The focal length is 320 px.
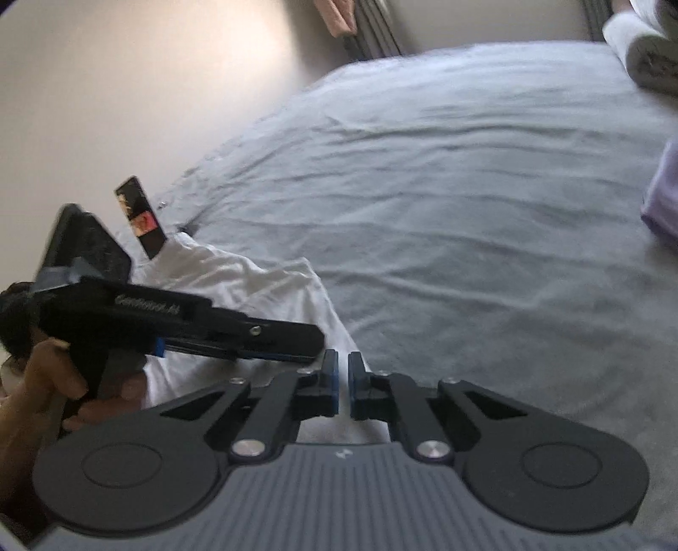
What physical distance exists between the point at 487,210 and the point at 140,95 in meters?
1.871

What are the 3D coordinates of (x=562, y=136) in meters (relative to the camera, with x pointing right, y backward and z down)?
(0.267, -0.281, -0.175)

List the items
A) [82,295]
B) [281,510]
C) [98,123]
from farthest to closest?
[98,123]
[82,295]
[281,510]

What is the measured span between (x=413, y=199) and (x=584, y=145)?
0.722 feet

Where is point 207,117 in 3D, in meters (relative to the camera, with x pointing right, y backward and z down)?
(-0.811, -1.592, -0.985)

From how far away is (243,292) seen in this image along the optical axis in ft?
0.943

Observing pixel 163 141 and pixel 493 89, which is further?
pixel 163 141

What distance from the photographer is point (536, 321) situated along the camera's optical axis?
15.7 cm

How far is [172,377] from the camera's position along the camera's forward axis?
0.246 m

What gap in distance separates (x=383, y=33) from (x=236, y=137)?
176.4 cm

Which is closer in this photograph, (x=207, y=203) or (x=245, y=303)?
(x=245, y=303)

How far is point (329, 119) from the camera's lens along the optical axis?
2.282 feet

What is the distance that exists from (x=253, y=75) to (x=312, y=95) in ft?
3.059

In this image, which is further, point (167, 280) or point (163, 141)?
point (163, 141)

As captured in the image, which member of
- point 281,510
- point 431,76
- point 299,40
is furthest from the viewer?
point 299,40

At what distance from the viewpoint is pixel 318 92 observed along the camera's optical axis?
1.196 metres

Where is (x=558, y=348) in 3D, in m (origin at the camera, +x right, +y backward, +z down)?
(0.118, -0.139, 0.037)

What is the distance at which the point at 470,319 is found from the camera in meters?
0.180

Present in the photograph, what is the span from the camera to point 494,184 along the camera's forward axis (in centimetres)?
26.6

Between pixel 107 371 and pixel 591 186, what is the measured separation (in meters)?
0.400

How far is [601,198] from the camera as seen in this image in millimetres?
195

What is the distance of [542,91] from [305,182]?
0.457 m

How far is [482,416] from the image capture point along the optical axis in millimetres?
63
